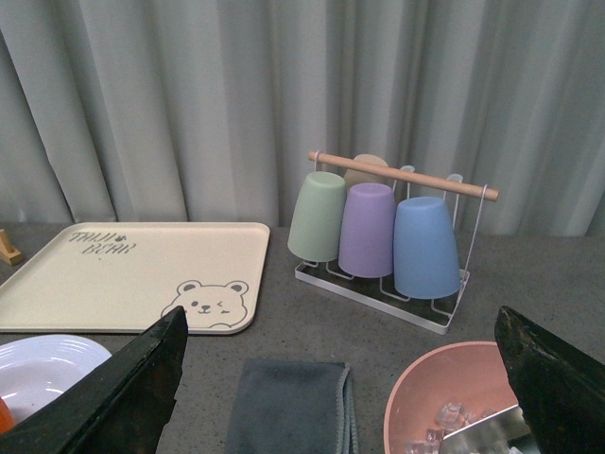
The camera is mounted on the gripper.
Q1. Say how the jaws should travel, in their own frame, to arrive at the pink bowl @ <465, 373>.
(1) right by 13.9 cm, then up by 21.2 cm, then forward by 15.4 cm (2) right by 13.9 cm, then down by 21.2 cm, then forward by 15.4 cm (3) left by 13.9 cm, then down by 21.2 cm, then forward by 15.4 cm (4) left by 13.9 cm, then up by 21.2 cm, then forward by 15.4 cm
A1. (2)

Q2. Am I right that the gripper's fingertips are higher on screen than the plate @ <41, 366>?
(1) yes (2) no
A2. (1)

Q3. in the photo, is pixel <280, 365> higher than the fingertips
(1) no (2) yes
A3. (1)

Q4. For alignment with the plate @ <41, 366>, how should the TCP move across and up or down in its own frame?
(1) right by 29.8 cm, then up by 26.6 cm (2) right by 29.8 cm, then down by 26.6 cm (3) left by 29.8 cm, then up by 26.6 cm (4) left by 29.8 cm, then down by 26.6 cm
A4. (4)

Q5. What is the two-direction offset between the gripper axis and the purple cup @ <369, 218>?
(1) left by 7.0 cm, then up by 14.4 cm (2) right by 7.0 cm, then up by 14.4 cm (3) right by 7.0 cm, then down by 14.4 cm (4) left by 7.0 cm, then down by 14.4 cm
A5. (3)

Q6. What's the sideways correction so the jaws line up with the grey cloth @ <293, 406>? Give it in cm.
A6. Left by 1.8 cm.

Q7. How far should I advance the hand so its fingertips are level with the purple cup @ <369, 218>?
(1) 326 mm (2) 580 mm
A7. (1)

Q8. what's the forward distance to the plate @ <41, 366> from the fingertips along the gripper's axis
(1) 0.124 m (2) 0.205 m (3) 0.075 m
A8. (2)

